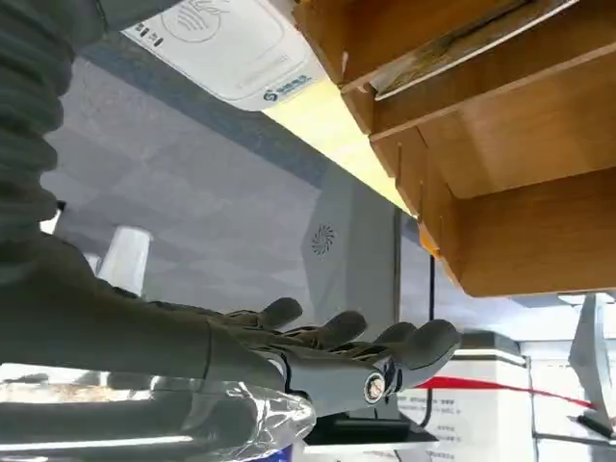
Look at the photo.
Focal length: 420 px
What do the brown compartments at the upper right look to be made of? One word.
Wood

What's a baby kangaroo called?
A joey

Tell me if the surface at <484, 146> is nearer to the camera than 30 cm.
Yes.

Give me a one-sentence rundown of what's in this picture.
A dark multi-fingered robot hand reaches in from the left beneath brown wooden compartments, with a grey surface, white printed items and a red strip around it.

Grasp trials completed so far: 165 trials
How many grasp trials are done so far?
165 grasp trials have been completed so far.

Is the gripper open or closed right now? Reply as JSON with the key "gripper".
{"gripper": "open"}

